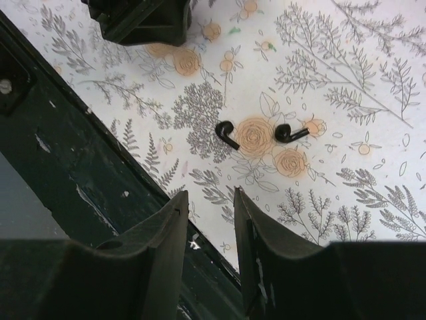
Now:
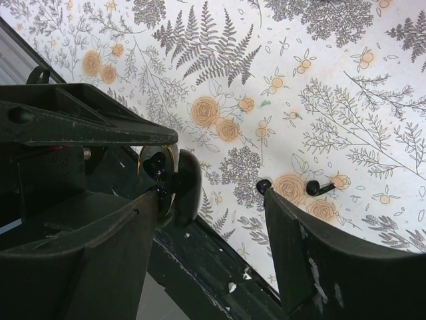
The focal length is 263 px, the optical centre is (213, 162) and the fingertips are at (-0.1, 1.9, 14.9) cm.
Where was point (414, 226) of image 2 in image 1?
[394, 181]
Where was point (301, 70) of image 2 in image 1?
out of view
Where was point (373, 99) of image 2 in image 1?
[359, 29]
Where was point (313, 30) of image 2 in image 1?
out of view
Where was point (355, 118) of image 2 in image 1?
[337, 51]
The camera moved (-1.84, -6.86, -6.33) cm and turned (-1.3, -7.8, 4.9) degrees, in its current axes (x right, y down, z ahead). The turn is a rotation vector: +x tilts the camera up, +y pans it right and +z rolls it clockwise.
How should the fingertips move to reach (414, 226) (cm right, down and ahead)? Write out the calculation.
In image 1: (394, 181)
Lens distortion: small
With the camera's turn undone = (394, 181) rotated by (1.3, 7.8, -4.9) degrees = (453, 158)
Shift in y = 158 - 226 = -68 px
Pixels from centre = 158 - 162 = -4 px
Depth = (focal length * move down - pixels from centre * move ahead) / shift = (263 * (-6.86) - (-4) * (-6.33)) / (-68) = (-1804.18 - 25.32) / (-68) = -1829.5 / (-68) = 26.9 cm
Right of the camera: about 20.9 cm
Down from the camera: about 6.6 cm
Offset = (right, down, depth) - fingertips = (20.9, 6.6, 26.9) - (-0.1, 1.9, 14.9) = (21.0, 4.7, 12.0) cm
Between the fingers? no
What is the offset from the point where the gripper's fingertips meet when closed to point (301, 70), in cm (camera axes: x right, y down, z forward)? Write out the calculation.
In image 1: out of view, so can't triangulate
Depth: about 29.6 cm
Right of the camera: about 10.1 cm
Down from the camera: about -10.5 cm
Offset = (right, down, depth) - fingertips = (10.1, -10.5, 29.6) - (-0.1, 1.9, 14.9) = (10.2, -12.4, 14.7) cm
Between the fingers? no
